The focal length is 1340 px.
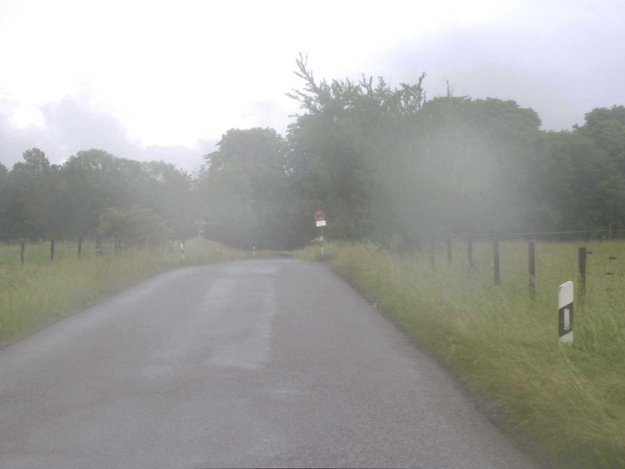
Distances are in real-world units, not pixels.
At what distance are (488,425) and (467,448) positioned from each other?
1.26 m

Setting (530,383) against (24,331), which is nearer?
(530,383)

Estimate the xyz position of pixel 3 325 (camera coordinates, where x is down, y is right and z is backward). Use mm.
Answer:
(1216, -4171, -18004)

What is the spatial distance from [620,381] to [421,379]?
3.39 metres

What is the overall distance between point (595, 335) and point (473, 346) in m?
3.05

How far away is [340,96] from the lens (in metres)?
56.1

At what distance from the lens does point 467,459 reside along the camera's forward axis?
8.74 metres

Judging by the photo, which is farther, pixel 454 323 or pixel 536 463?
pixel 454 323

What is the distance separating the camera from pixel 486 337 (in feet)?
42.2

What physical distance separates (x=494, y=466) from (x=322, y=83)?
48.1 meters

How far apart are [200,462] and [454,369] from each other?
6376mm

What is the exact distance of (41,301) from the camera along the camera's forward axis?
21.6 m

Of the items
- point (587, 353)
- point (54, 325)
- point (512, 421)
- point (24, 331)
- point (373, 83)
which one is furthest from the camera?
point (373, 83)

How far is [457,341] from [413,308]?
4.43 metres

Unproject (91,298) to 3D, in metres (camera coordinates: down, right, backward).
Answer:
(1.17, -4.12, -24.84)

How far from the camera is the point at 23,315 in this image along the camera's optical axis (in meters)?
18.6

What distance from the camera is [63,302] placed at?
2253 centimetres

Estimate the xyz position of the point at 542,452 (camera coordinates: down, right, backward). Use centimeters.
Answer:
(153, 162, -944)

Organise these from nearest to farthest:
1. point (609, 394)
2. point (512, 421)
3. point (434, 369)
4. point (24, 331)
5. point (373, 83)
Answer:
point (609, 394) < point (512, 421) < point (434, 369) < point (24, 331) < point (373, 83)

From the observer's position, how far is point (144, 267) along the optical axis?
3584 centimetres

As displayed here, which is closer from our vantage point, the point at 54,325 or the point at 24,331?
the point at 24,331

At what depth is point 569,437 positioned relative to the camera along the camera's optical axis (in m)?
8.92

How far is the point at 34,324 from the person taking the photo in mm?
19128
